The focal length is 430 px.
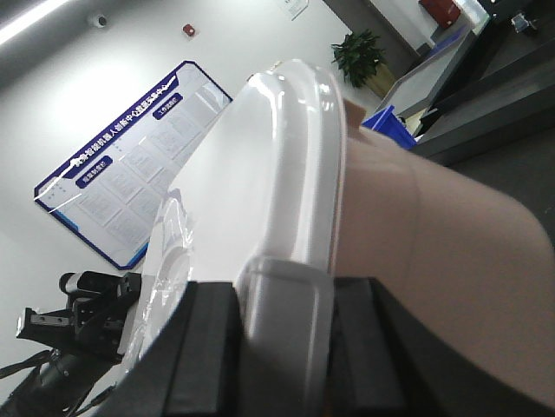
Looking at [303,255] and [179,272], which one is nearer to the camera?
[303,255]

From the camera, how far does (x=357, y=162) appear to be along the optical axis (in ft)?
0.407

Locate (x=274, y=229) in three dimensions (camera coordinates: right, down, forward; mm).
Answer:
(-1, 9, 108)

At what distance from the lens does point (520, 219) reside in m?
0.162

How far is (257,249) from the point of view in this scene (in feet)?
0.346

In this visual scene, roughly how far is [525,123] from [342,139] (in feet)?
2.671

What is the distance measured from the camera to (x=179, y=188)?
0.214 metres

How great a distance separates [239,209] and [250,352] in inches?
2.01

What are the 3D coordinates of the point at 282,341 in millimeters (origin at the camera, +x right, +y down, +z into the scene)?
(1, 32, 92)

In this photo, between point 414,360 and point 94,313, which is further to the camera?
point 94,313

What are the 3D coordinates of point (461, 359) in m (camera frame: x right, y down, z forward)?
(0.032, 0.029, 0.076)

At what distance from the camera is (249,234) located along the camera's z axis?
116 mm

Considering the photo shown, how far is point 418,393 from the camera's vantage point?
69mm

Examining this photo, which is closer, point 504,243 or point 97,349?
point 504,243

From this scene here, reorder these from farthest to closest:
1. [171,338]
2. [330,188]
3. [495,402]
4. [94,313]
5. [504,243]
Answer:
1. [94,313]
2. [504,243]
3. [330,188]
4. [171,338]
5. [495,402]

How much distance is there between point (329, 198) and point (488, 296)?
0.070m

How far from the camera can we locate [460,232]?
0.140 metres

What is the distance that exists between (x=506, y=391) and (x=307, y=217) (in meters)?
0.056

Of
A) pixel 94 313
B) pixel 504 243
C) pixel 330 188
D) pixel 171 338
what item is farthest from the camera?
pixel 94 313

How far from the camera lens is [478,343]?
139 millimetres

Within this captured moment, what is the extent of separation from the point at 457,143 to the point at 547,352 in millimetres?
846

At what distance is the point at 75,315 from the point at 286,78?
37.3 cm

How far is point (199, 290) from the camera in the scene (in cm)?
9.9
